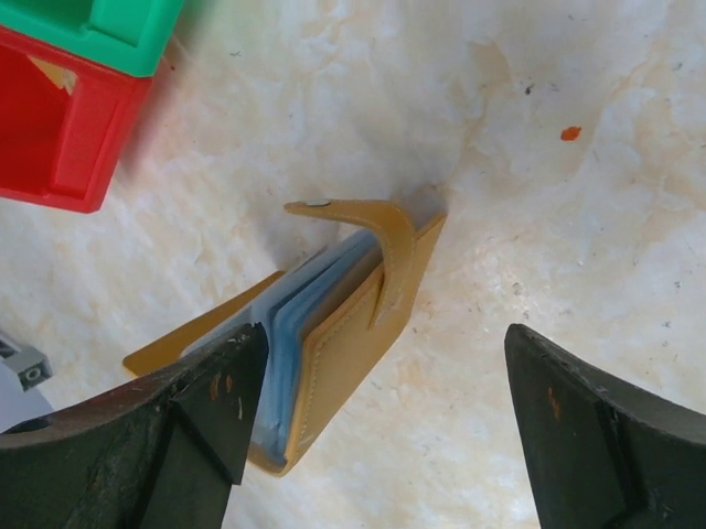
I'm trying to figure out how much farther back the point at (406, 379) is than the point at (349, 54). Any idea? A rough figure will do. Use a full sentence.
The depth gap between the point at (349, 54) and the farther point at (406, 379) is 6 cm.
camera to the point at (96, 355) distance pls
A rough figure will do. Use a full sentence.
From the viewpoint of this photo, the point at (96, 355) is 48 cm away.
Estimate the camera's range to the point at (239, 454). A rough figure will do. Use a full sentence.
From where the picture was taken, the point at (239, 454) is about 13 cm away.
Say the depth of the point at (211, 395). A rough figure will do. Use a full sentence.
The z-distance from the camera to the point at (211, 395) is 11 cm.
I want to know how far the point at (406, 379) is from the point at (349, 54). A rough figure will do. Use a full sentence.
Taking depth into account, the point at (406, 379) and the point at (349, 54) are 17 cm apart.
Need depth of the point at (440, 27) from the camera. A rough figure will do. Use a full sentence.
From the lens, the point at (440, 27) is about 18 cm away.
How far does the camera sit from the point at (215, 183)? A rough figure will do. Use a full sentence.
From the lens, the point at (215, 183) is about 28 cm away.
